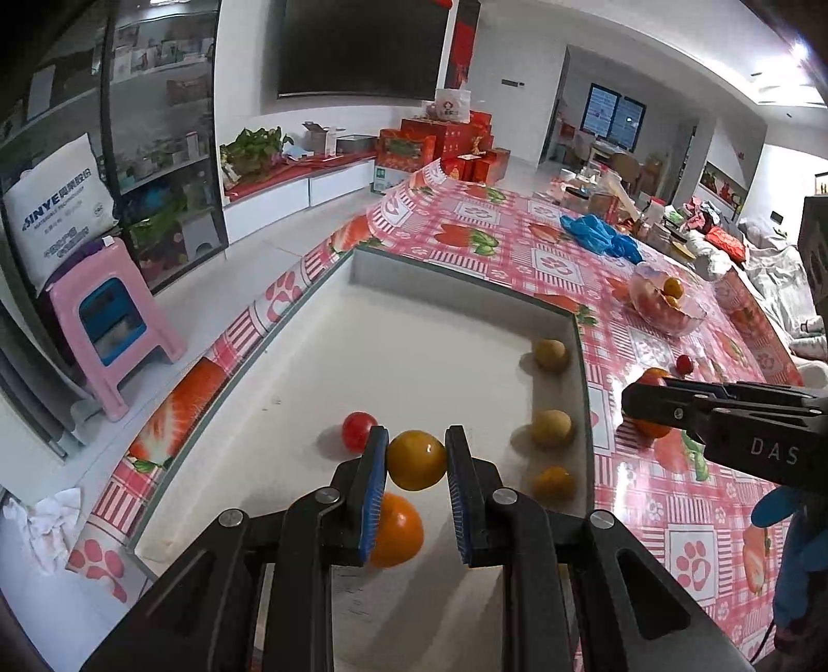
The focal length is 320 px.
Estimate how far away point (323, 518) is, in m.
0.071
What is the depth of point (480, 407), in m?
0.217
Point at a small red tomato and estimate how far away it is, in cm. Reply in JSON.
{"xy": [358, 430], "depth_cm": 16.9}
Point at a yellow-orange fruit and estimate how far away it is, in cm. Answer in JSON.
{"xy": [416, 460], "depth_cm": 11.0}
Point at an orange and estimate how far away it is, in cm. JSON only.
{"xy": [395, 530], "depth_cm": 12.2}
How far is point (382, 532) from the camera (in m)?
0.120
